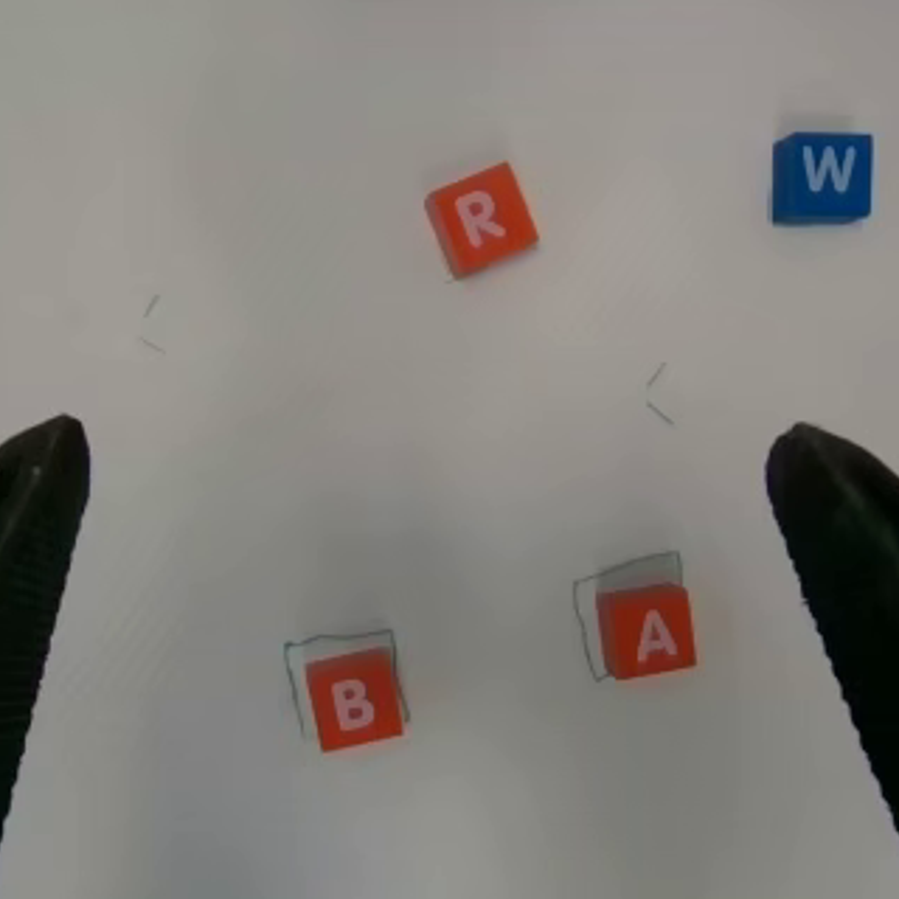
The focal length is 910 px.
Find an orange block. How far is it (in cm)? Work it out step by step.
Pixel: (644, 613)
Opposite edges: (601, 638), (690, 624)
Span in pixels = √((690 - 601)² + (638 - 624)²) = 90 px
True span ≈ 3.3 cm
Distance from the camera = focal length · true span / span in pixels = 910 · 3.3 / 90 = 33.4 cm
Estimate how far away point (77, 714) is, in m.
0.33
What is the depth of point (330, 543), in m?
0.33
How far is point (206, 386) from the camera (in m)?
0.32
